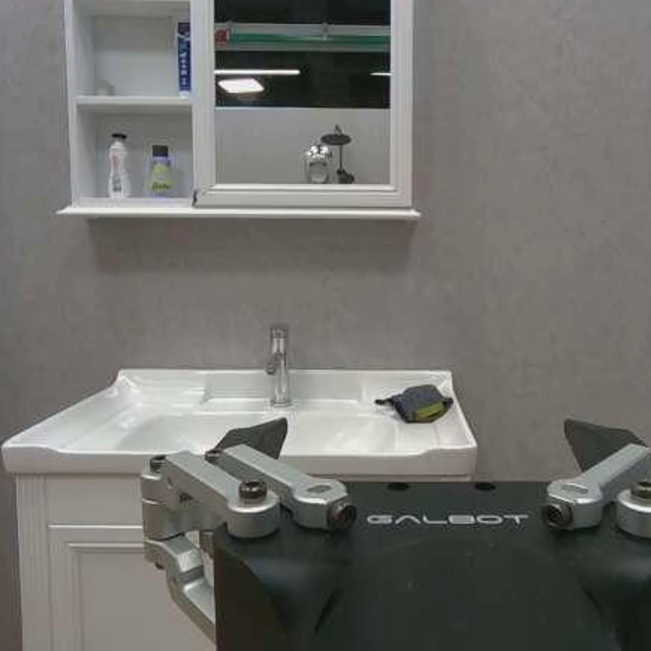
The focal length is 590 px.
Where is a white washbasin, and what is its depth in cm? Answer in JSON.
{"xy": [154, 410], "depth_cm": 130.5}
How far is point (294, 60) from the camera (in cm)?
128.1
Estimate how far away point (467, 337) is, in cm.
142.5
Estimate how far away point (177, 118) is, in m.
1.369
